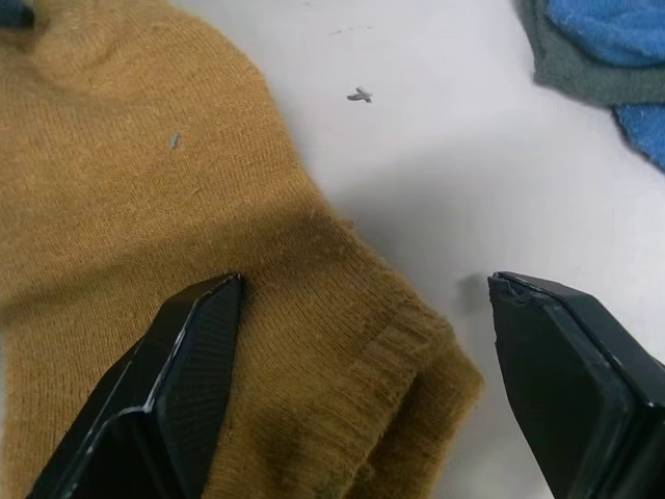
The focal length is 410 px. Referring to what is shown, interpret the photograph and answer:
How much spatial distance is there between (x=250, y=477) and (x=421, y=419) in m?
0.036

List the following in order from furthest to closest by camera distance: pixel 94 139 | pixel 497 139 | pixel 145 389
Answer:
pixel 497 139 → pixel 94 139 → pixel 145 389

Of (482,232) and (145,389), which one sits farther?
(482,232)

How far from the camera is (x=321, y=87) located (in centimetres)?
13.5

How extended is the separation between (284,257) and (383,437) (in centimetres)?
4.6

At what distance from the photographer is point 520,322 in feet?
0.267

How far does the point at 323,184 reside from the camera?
11.9 cm

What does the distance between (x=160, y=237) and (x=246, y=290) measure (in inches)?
0.97

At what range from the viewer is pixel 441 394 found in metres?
0.083

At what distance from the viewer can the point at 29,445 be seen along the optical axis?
0.083 m

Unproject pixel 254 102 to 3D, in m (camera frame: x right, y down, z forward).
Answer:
(-0.021, -0.041, 0.113)

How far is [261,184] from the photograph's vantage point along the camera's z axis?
10.4cm

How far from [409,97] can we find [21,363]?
5.18 inches

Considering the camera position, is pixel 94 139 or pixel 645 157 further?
pixel 645 157

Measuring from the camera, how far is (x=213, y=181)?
0.104 metres

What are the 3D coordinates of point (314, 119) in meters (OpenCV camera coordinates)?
(-0.005, -0.041, 0.129)

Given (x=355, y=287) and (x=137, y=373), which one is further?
(x=355, y=287)

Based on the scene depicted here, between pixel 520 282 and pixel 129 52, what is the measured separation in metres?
0.116

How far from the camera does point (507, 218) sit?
12.2 cm

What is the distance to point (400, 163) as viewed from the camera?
126 mm

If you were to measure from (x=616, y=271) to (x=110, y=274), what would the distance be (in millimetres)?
138

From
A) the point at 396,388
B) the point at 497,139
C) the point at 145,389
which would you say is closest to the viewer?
the point at 145,389

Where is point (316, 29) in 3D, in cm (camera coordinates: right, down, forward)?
(-0.4, -7.9, 14.7)
